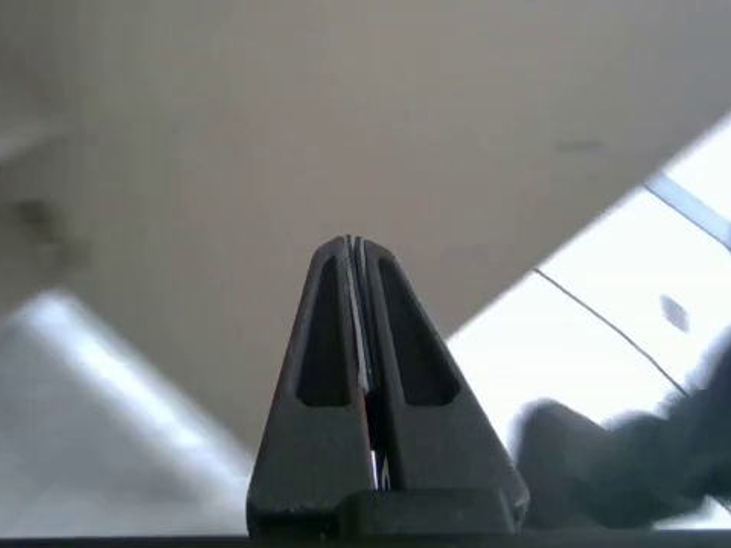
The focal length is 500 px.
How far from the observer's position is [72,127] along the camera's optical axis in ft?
1.444

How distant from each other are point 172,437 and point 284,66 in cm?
58.0

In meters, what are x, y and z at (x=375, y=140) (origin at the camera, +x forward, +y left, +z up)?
(0.390, -0.006, 0.104)

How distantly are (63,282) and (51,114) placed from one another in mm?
250

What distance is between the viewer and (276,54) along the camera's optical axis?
357 mm

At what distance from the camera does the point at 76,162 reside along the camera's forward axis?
466 millimetres

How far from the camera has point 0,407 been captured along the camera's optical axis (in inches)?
23.57

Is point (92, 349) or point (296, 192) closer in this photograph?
point (296, 192)

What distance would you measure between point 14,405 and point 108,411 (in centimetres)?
12.1

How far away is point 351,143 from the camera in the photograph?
39.4cm

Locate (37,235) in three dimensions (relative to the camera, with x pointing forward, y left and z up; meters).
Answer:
(0.557, 0.399, 0.047)

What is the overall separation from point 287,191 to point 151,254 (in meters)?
0.200

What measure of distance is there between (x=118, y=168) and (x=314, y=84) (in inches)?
8.93

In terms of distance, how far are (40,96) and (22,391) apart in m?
0.415

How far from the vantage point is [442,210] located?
0.406 m

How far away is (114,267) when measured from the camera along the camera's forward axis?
1.829ft

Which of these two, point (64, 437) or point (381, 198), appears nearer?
point (381, 198)

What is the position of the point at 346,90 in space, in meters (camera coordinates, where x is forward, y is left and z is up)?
(0.366, 0.016, 0.136)

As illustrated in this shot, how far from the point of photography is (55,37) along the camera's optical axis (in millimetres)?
390

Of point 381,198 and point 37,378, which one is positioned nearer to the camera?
point 381,198

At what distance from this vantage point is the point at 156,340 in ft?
2.091
